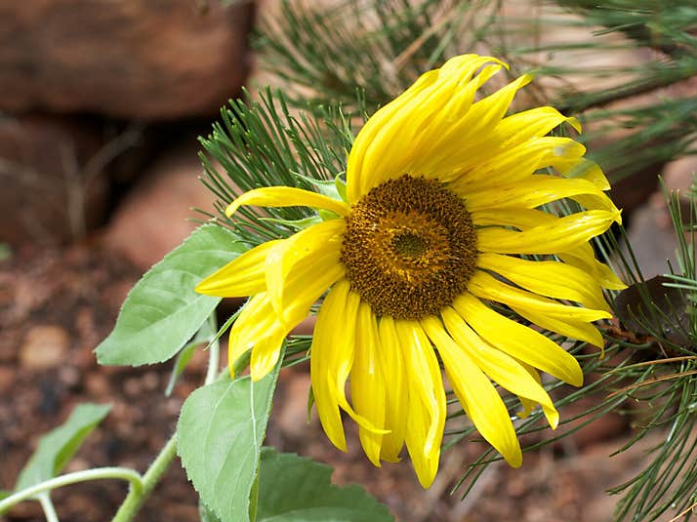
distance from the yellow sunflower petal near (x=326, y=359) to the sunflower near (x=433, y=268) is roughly 5 centimeters
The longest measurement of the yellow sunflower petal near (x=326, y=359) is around 5 centimeters.
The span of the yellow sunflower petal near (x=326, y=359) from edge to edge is 1 centimeter.
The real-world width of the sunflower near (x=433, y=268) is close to 12 centimeters.
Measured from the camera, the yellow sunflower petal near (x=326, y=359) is 39 centimeters away.
